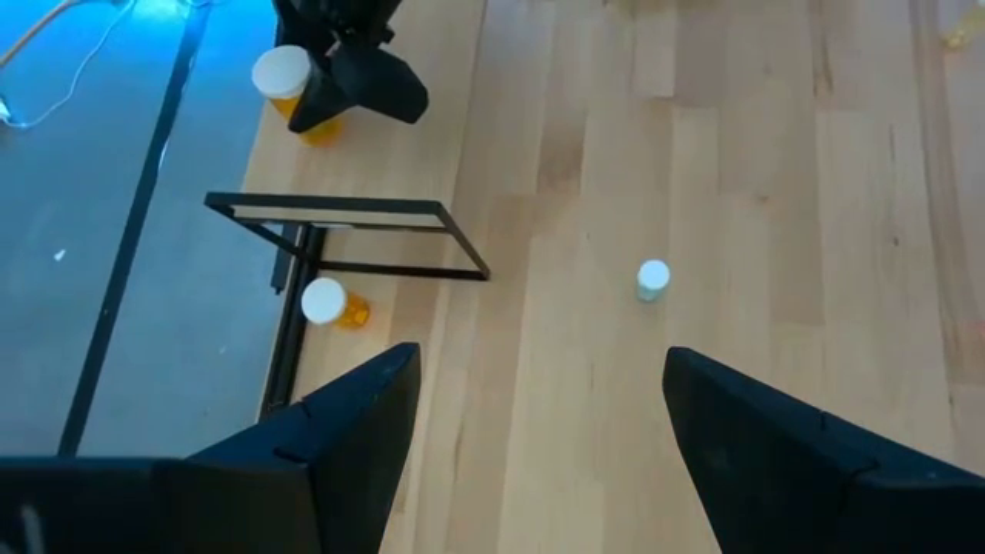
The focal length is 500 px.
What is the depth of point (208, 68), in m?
1.828
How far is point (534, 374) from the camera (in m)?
0.493
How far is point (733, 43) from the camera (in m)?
0.554
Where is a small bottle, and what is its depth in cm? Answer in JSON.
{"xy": [336, 307], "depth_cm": 48.1}
